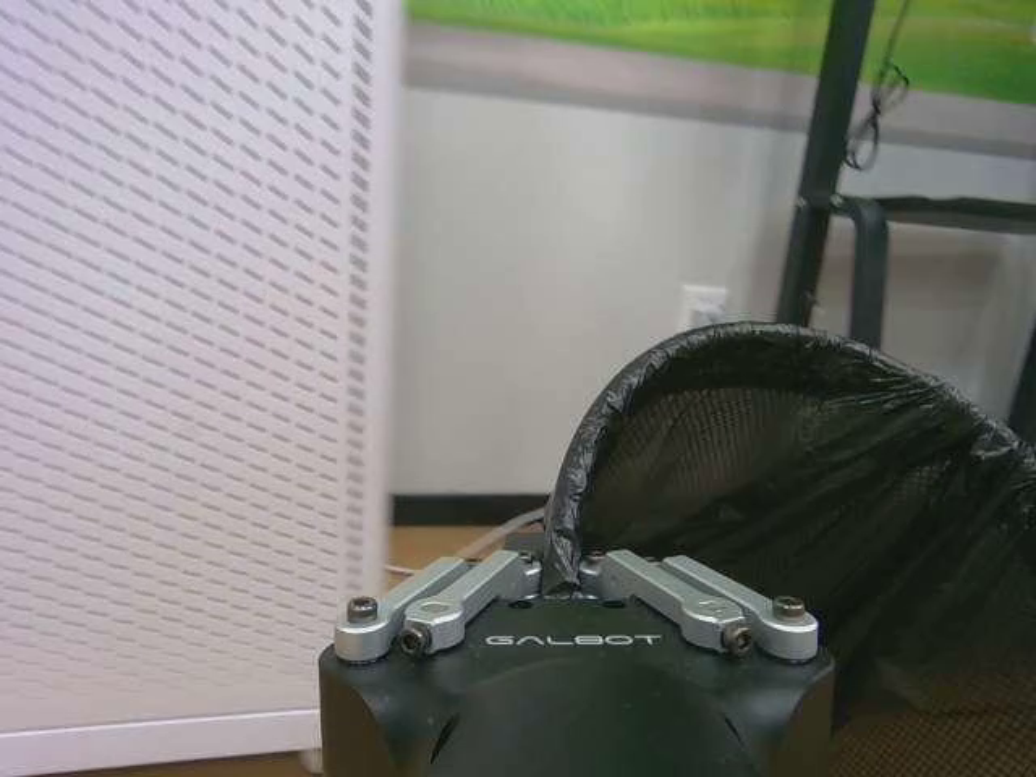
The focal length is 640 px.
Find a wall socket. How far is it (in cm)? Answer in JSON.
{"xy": [703, 303], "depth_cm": 107.1}
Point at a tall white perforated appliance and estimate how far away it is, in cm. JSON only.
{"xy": [196, 149], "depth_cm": 41.3}
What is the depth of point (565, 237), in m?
1.005
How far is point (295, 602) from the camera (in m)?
0.515
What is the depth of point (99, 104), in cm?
39.6
